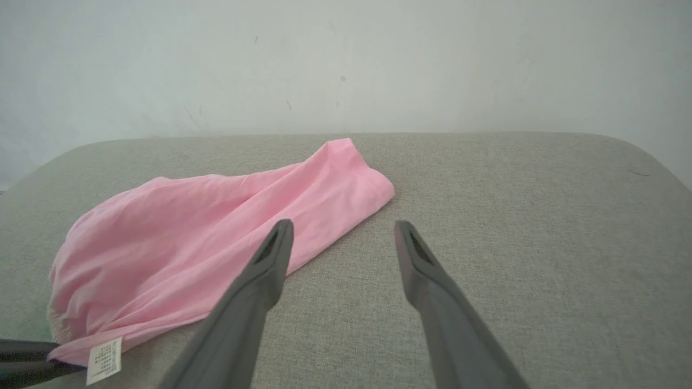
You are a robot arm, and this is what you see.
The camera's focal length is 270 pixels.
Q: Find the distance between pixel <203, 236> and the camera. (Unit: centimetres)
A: 25.5 centimetres
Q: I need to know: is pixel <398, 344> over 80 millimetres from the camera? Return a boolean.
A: True
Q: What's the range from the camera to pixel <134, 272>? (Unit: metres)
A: 0.233 metres
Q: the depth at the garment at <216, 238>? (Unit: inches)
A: 9.8 inches
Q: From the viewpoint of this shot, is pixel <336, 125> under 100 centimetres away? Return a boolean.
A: True
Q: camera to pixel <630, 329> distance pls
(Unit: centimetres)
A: 17.1 centimetres
